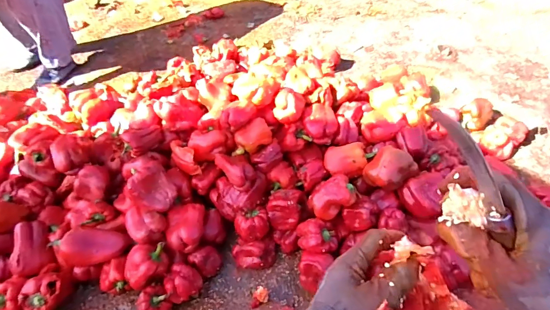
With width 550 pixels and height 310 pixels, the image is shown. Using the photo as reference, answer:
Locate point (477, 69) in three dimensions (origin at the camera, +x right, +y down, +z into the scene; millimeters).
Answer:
(660, -279, 1142)

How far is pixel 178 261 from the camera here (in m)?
0.759

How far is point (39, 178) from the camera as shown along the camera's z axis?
0.762 meters

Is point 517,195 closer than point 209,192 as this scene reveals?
Yes

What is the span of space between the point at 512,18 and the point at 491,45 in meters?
0.152

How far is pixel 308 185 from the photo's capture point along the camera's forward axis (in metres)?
0.822

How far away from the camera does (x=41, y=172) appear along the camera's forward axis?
0.760m

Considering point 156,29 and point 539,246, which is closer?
point 539,246

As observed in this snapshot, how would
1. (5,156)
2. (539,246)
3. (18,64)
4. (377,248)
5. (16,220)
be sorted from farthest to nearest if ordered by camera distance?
(18,64) → (5,156) → (16,220) → (377,248) → (539,246)

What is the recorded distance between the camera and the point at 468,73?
1.136m

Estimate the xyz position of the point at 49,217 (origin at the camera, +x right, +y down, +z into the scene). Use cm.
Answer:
(-49.6, 13.8, 77.1)

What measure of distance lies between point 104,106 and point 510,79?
118.7cm

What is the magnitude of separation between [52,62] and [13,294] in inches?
26.06

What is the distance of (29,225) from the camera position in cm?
70.1

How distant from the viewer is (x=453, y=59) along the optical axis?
1.186m

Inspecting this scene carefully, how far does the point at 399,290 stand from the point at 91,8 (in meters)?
1.374

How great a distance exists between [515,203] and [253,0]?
1356mm

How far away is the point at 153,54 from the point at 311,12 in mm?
620

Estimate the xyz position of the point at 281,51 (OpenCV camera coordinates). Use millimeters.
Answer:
(22, -348, 1181)

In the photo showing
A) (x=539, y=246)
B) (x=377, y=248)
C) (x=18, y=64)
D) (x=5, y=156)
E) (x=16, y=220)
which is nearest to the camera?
(x=539, y=246)

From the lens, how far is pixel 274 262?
79.2cm

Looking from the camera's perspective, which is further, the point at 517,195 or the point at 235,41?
the point at 235,41

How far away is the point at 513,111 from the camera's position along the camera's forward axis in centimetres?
102.5
